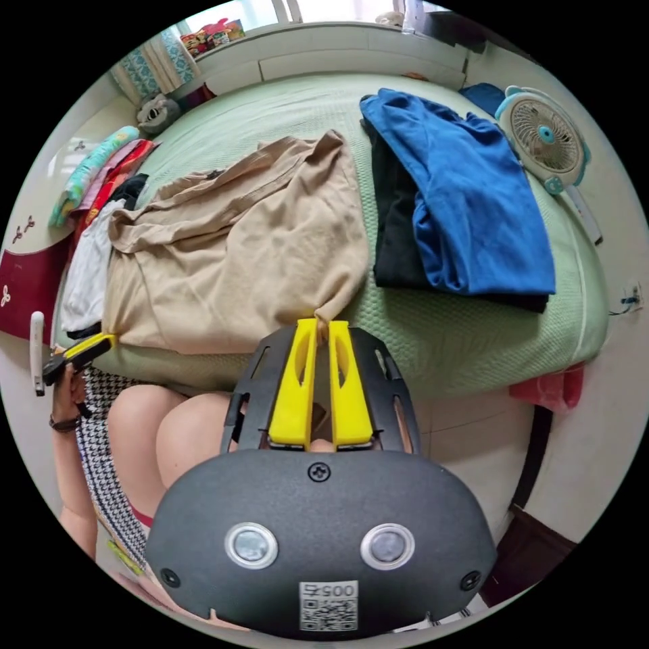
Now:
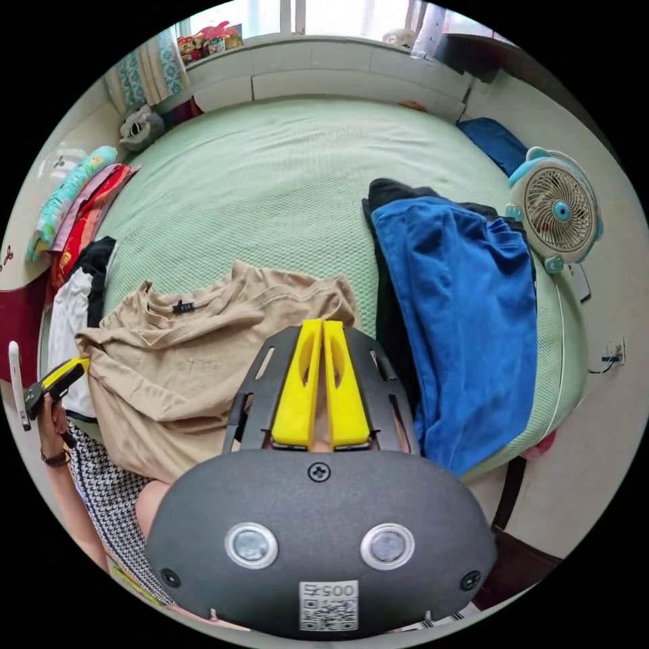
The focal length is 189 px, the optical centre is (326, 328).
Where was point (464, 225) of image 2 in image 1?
[432, 108]
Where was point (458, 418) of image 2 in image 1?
[452, 182]
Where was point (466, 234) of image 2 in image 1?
[436, 114]
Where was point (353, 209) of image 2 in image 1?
[351, 126]
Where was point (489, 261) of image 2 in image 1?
[462, 131]
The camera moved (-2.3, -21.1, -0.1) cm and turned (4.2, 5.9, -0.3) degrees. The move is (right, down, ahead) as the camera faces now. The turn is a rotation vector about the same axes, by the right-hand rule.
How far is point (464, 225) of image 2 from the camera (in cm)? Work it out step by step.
Same point in image 1: (432, 108)
Lens distortion: too large to triangulate
Depth by eye ~ 18.7 cm
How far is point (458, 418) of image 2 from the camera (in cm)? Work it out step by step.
Same point in image 1: (452, 182)
Lens distortion: too large to triangulate
Depth by eye ~ 14.3 cm
